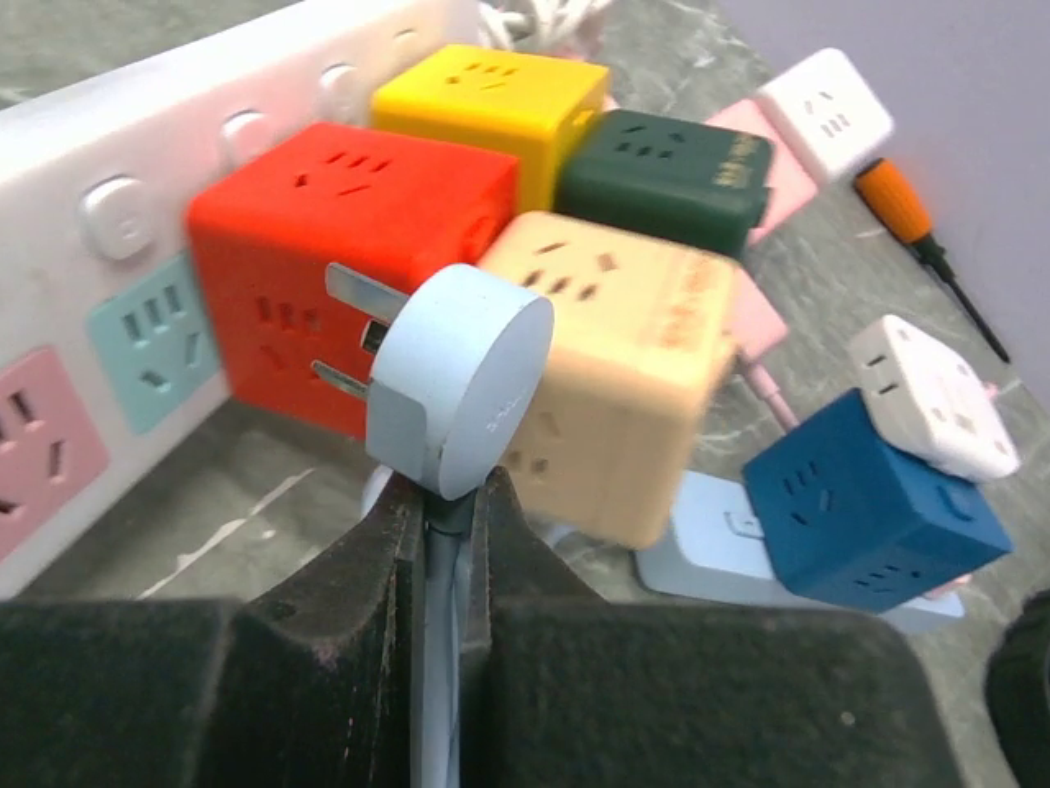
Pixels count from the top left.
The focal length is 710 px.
> Find the real distance, not the image one, between the blue cube socket seen at x=880, y=526 and the plug seen at x=934, y=411.
A: 7.1 in
B: 1.7 in
C: 14.4 in
D: 3.5 in
B
> Does the blue cube socket seen at x=880, y=526 fit in 5 in of space side to side?
A: Yes
B: No
A
